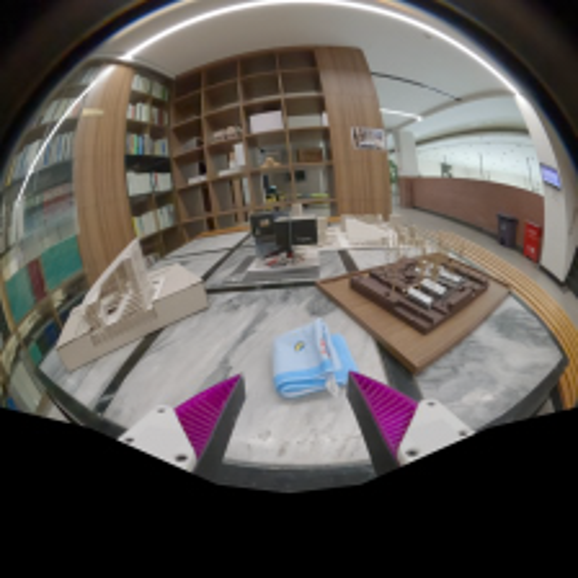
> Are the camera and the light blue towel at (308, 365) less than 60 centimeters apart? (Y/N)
Y
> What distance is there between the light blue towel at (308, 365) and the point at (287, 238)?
56 centimeters
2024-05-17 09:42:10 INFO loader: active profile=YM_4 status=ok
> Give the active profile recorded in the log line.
YM_4
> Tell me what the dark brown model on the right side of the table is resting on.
A flat brown wooden board
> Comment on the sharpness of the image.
Somewhat soft and low-resolution
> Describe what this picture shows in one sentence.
A gripper with magenta fingers faces a marble-patterned table holding a folded light blue cloth and architectural-looking models, with tall wooden bookshelves behind.
